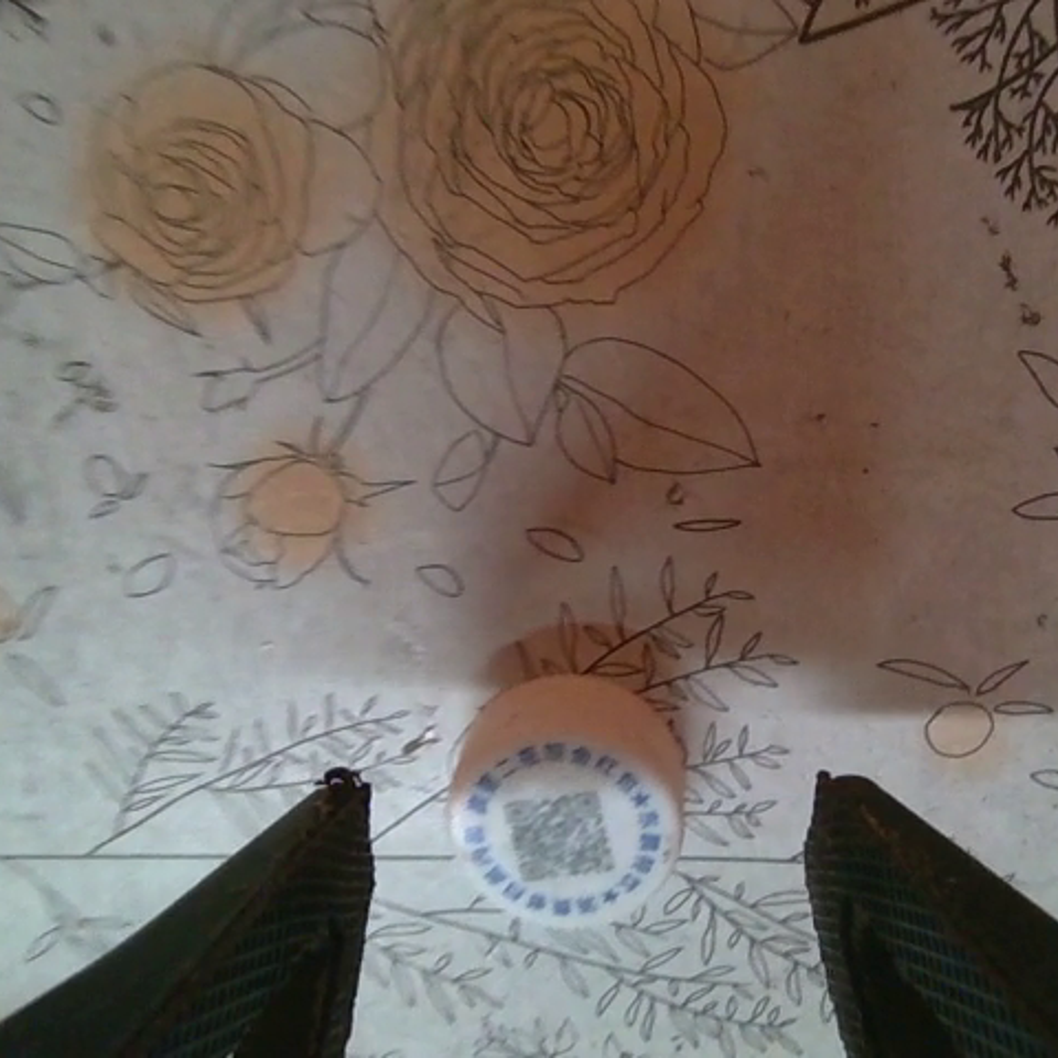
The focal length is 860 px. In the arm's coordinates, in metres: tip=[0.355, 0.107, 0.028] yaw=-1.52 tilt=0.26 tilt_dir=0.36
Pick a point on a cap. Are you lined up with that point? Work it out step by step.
Cap: pixel (567, 810)
Going straight down, the gripper lands at: (594, 806)
Gap right in the picture ≈ -0.003 m
Gap up in the picture ≈ 0.000 m
Picture right, in the arm's axes = (cos(yaw), sin(yaw)) = (cos(-1.52), sin(-1.52)) = (0.051, -0.999)
Picture up, in the arm's axes = (-sin(yaw), cos(yaw)) = (0.999, 0.051)
Move = gap right × picture right + gap up × picture up = -0.003 × (0.051, -0.999) + 0.000 × (0.999, 0.051) = (0.000, 0.003) m
Goal = tip + move = (0.355, 0.107) + (0.000, 0.003) = (0.355, 0.110) m
Length of the move = √(0.000² + 0.003²) = 0.003 m
Lined up (within 0.02 m)? 0.003 < 0.02, so yes
